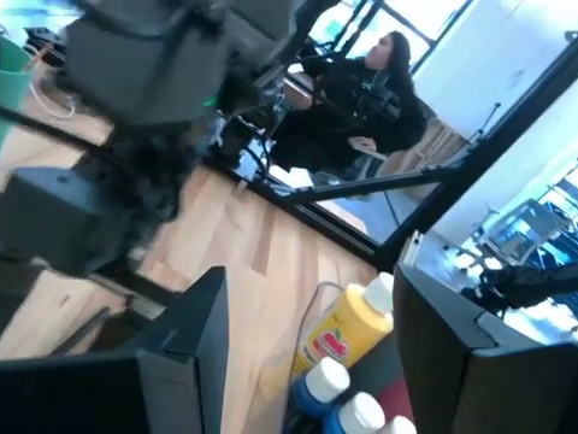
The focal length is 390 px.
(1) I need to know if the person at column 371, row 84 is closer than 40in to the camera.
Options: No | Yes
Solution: No
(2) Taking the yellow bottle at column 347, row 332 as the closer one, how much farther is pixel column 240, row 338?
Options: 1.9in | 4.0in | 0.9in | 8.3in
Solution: 4.0in
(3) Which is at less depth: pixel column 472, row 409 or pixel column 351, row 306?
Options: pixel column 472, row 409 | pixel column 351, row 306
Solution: pixel column 472, row 409
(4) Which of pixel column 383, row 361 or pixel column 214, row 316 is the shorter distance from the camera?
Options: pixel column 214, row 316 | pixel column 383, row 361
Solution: pixel column 214, row 316
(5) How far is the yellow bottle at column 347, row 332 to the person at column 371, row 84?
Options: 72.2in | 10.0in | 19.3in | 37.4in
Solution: 72.2in
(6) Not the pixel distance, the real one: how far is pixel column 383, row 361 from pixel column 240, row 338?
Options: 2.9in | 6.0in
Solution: 6.0in
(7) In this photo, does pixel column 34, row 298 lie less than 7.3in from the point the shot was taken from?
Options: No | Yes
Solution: No
